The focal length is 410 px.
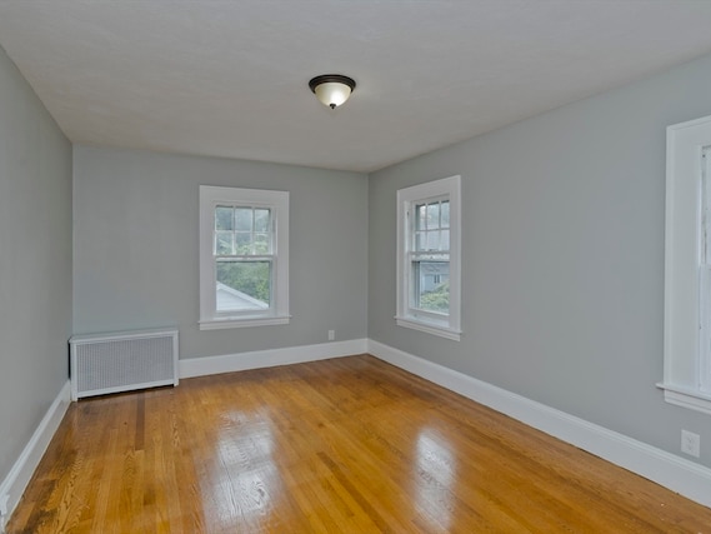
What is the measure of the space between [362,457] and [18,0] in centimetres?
309

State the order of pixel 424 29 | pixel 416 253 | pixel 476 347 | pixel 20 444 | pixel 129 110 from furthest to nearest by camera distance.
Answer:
pixel 416 253
pixel 476 347
pixel 129 110
pixel 20 444
pixel 424 29

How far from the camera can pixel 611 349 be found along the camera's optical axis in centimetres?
282

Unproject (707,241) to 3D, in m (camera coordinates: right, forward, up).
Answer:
(1.98, 2.35, 0.14)

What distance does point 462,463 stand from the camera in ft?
9.04

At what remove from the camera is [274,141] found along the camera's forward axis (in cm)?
404

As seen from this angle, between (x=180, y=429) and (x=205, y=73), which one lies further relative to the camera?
(x=180, y=429)

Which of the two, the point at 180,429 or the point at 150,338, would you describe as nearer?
the point at 180,429

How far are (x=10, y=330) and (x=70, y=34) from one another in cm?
164

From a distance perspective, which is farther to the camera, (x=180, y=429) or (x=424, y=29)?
(x=180, y=429)

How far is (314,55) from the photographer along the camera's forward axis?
7.56 ft

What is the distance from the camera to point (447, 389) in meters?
4.20

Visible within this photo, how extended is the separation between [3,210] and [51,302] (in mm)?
1336

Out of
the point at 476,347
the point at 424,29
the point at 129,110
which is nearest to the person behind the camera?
the point at 424,29

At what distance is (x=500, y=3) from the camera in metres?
1.84

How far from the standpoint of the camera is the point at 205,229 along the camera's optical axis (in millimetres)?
4637

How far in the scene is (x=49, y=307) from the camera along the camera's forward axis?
3170 mm

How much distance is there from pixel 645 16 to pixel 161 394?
4.62m

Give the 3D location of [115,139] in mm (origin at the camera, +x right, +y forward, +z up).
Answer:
(-2301, 3914, 1221)

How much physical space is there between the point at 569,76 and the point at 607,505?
2537 mm

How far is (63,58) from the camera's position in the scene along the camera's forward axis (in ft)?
7.62

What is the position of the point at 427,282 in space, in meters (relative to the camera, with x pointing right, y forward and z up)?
(0.83, 4.74, -0.17)

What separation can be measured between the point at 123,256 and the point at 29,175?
1775mm
